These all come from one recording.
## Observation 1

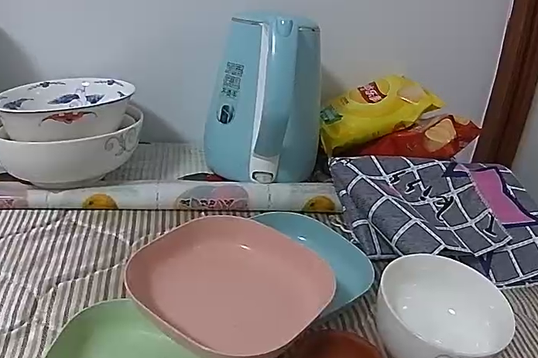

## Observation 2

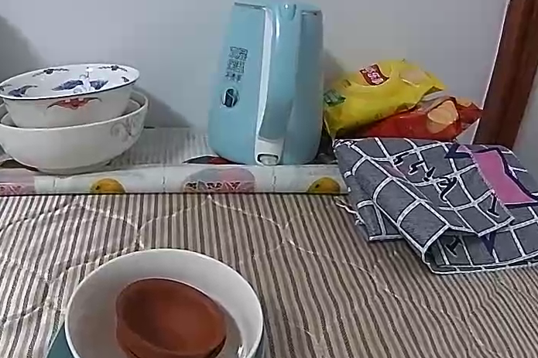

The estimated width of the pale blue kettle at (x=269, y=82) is 13.1 centimeters.
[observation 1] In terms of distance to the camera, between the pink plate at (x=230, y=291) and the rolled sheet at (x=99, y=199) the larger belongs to the rolled sheet.
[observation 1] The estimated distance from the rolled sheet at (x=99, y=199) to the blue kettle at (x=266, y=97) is 20.8 centimeters.
